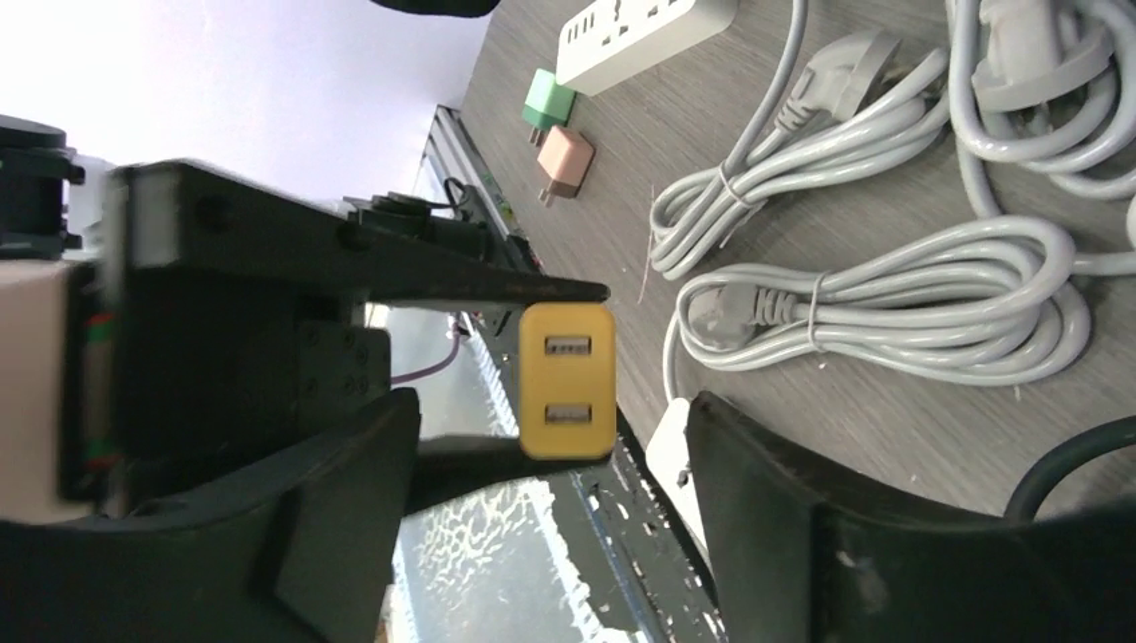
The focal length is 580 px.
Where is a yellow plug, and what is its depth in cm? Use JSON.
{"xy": [565, 328], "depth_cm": 15.1}
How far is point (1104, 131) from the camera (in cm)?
17.6
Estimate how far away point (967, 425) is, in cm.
21.5
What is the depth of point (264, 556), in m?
0.073
